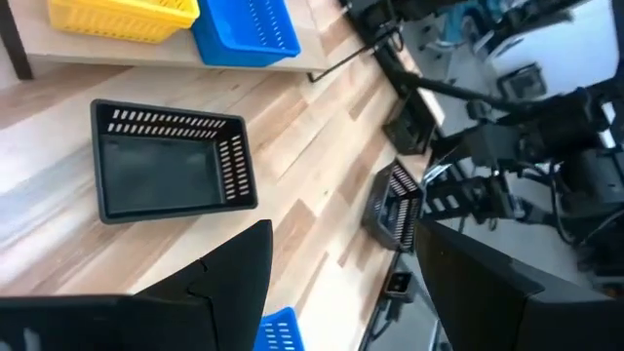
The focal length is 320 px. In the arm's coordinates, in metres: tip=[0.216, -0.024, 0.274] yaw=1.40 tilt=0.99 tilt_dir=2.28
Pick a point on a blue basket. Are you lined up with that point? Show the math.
Blue basket: pixel (244, 30)
Where the gripper would land if it went straight down: (119, 271)
Gap right in the picture: about 0.076 m
Gap up in the picture: about 0.309 m
Picture right, in the arm's axes = (cos(yaw), sin(yaw)) = (cos(1.40), sin(1.40)) = (0.170, 0.985)
Picture up, in the arm's axes = (-sin(yaw), cos(yaw)) = (-0.985, 0.170)
Move = gap right * picture right + gap up * picture up = 0.076 * (0.170, 0.985) + 0.309 * (-0.985, 0.170) = (-0.291, 0.127) m
Goal = tip + move = (0.216, -0.024) + (-0.291, 0.127) = (-0.075, 0.103) m
Length of the move = sqrt((-0.291)^2 + 0.127^2) = 0.318 m
Lined up (within 0.02 m)? 0.318 >= 0.02, so no
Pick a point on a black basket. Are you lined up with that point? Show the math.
Black basket: pixel (172, 155)
Where the gripper would land if it went straight down: (119, 271)
Gap right in the picture: about 0.030 m
Gap up in the picture: about 0.132 m
Picture right, in the arm's axes = (cos(yaw), sin(yaw)) = (cos(1.40), sin(1.40)) = (0.170, 0.985)
Picture up, in the arm's axes = (-sin(yaw), cos(yaw)) = (-0.985, 0.170)
Move = gap right * picture right + gap up * picture up = 0.030 * (0.170, 0.985) + 0.132 * (-0.985, 0.170) = (-0.125, 0.052) m
Goal = tip + move = (0.216, -0.024) + (-0.125, 0.052) = (0.091, 0.028) m
Length of the move = sqrt((-0.125)^2 + 0.052^2) = 0.135 m
Lined up (within 0.02 m)? 0.135 >= 0.02, so no
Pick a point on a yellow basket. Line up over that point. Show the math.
Yellow basket: pixel (143, 20)
Where the gripper would land if it went straight down: (119, 271)
Gap right in the picture: about -0.044 m (as if seen from straight overhead; perspective puts the point's pixel right of the landing spot)
Gap up in the picture: about 0.210 m
Picture right, in the arm's axes = (cos(yaw), sin(yaw)) = (cos(1.40), sin(1.40)) = (0.170, 0.985)
Picture up, in the arm's axes = (-sin(yaw), cos(yaw)) = (-0.985, 0.170)
Move = gap right * picture right + gap up * picture up = -0.044 * (0.170, 0.985) + 0.210 * (-0.985, 0.170) = (-0.214, -0.008) m
Goal = tip + move = (0.216, -0.024) + (-0.214, -0.008) = (0.002, -0.032) m
Length of the move = sqrt((-0.214)^2 + (-0.008)^2) = 0.214 m
Lined up already (within 0.02 m)? 0.214 >= 0.02, so no
